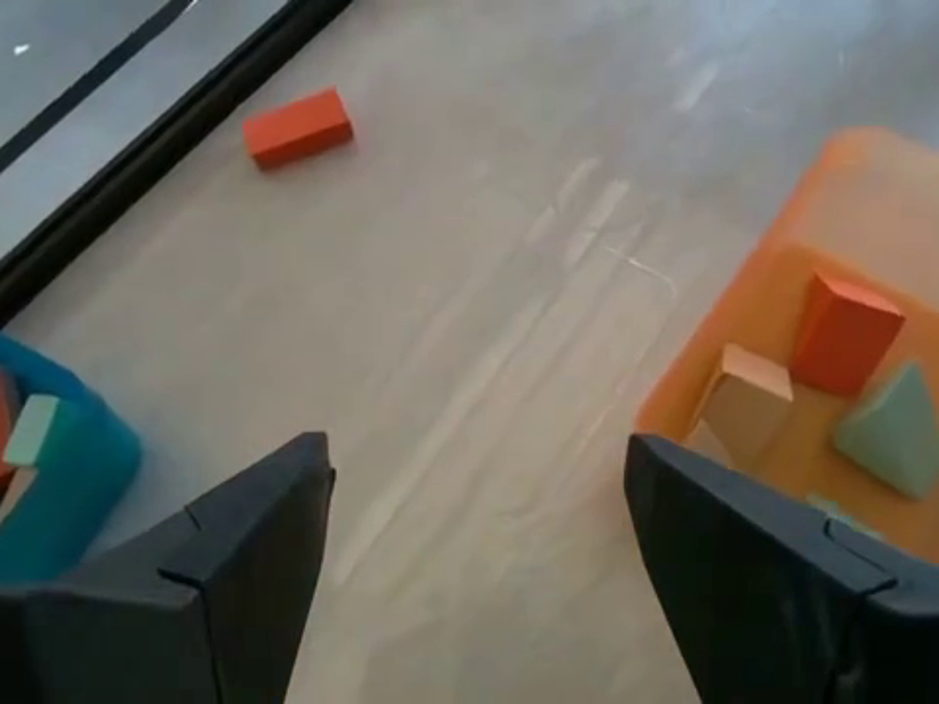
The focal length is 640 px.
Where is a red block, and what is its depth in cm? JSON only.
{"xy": [848, 331], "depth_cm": 27.7}
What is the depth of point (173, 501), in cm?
30.1
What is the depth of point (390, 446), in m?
0.301
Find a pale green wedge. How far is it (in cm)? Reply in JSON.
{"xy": [894, 431], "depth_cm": 25.0}
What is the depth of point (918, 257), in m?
0.287
